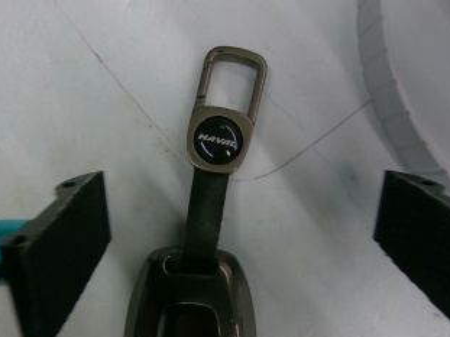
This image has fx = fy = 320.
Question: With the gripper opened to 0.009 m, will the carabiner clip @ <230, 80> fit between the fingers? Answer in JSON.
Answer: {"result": false}

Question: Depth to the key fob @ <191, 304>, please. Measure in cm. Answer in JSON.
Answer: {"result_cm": 9.2}

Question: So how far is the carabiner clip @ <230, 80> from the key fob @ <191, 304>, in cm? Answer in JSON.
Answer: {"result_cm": 7.4}

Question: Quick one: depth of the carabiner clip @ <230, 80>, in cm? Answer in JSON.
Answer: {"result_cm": 10.9}

